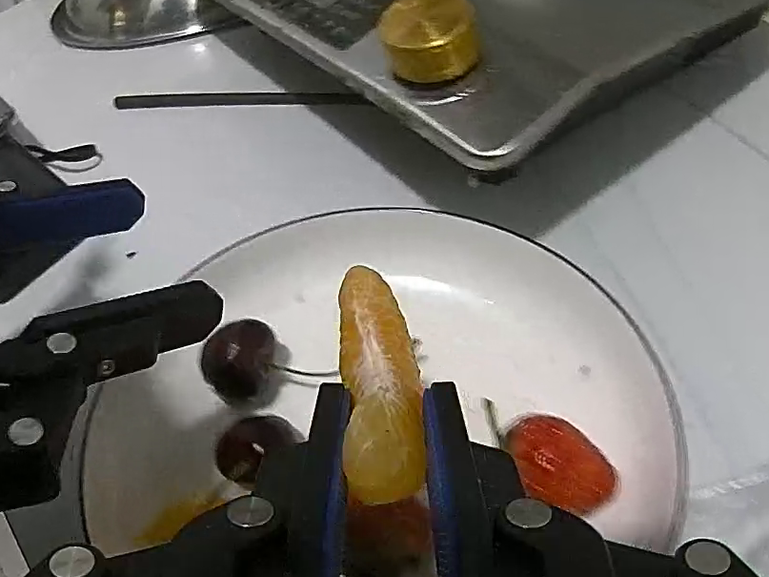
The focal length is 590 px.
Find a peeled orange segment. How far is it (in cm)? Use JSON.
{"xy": [384, 437], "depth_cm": 10.9}
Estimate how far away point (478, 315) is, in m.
0.216
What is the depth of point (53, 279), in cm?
25.6
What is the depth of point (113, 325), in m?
0.134
